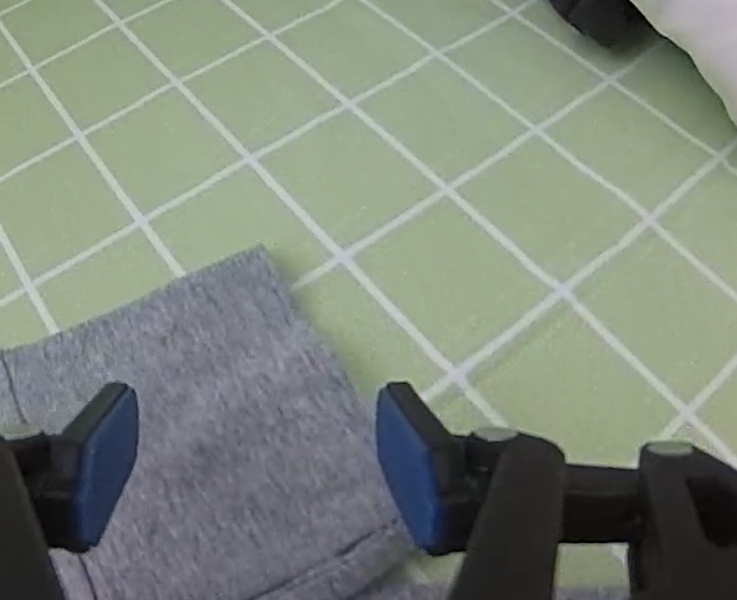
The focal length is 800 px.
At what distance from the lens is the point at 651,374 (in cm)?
19.8

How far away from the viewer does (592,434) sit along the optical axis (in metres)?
0.190

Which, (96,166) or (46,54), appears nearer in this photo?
(96,166)

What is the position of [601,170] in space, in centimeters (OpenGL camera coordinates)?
(7.1, 3.8, -23.5)

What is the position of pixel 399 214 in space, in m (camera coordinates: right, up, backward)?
(0.009, 0.024, -0.228)

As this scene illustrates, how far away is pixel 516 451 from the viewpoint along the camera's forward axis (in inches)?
3.76

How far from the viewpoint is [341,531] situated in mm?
175

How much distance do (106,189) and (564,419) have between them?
0.490 feet

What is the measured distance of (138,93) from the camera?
260mm

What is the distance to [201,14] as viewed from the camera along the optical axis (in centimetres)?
28.2

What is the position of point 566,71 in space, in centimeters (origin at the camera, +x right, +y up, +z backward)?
(6.9, 7.6, -26.0)

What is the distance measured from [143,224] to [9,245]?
0.043 metres

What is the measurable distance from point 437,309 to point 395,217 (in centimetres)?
3.2

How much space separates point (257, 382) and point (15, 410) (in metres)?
0.062

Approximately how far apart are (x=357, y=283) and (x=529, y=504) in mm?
138

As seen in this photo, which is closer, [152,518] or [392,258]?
[152,518]

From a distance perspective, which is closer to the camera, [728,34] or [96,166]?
[728,34]

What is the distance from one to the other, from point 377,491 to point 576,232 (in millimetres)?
94

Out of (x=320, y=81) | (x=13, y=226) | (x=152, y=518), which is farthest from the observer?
(x=320, y=81)

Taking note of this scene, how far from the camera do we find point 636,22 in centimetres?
27.3

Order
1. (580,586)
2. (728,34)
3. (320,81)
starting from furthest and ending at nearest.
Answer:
(320,81) > (728,34) > (580,586)

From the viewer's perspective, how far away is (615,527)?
0.092 meters

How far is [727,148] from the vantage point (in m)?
0.239
